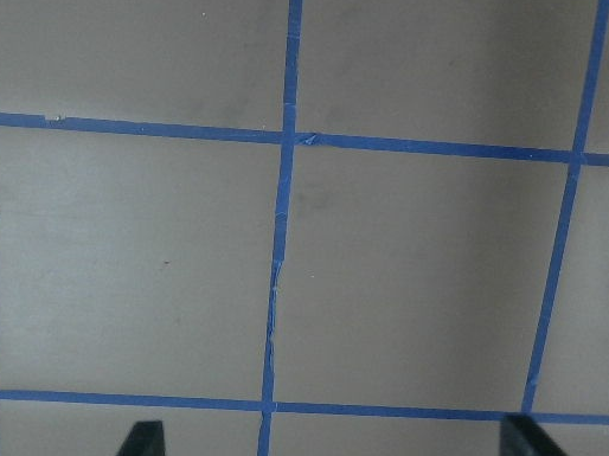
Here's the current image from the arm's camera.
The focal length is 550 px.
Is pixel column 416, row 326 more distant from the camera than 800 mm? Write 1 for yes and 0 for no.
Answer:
0
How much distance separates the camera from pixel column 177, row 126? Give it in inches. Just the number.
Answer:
17.1
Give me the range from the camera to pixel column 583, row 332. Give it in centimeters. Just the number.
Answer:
49.9
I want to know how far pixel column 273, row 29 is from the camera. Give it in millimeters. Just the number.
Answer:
422
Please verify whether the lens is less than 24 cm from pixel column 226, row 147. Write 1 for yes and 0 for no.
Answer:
0
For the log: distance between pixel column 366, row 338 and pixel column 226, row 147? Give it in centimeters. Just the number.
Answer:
20.5
